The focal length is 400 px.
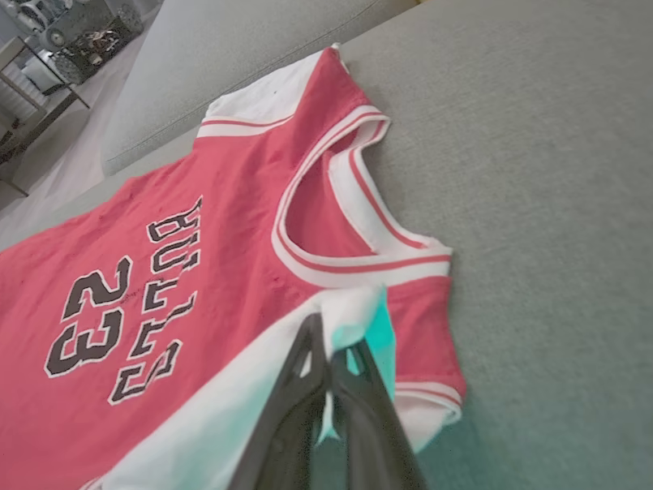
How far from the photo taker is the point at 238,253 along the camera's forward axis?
25.0 cm

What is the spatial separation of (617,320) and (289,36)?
552 mm

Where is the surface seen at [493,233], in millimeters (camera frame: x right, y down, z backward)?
(80, -5, -193)

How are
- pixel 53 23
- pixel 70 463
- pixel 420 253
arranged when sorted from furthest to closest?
1. pixel 53 23
2. pixel 70 463
3. pixel 420 253

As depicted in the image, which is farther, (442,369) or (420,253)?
(420,253)

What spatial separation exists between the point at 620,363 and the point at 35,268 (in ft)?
1.55

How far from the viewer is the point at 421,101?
276 mm

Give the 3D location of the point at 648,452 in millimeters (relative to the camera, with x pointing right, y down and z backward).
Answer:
(109, 69, -124)

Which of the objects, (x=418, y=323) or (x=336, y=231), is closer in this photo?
(x=418, y=323)

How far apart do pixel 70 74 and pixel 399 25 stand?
11.117 feet

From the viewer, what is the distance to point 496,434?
146mm

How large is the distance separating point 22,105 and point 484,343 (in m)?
3.75

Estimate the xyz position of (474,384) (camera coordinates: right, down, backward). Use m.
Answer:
(0.061, 0.057, -0.158)

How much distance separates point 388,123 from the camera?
275mm

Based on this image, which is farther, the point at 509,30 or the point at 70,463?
the point at 509,30

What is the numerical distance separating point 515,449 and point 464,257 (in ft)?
0.29

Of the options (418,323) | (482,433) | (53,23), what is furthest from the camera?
(53,23)

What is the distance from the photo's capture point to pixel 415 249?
0.20 meters

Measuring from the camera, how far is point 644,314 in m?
0.15

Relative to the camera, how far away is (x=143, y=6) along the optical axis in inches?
131.03

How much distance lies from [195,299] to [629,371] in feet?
0.72

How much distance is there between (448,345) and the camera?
17.0 centimetres

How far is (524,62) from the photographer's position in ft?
0.84
